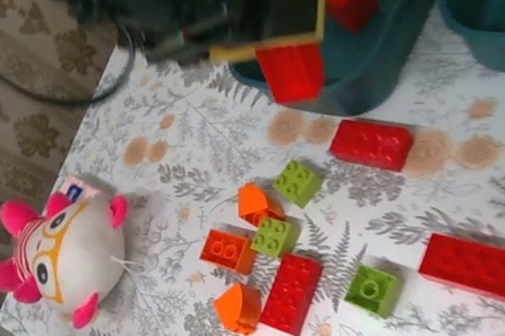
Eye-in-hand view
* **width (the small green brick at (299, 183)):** 3.4 centimetres
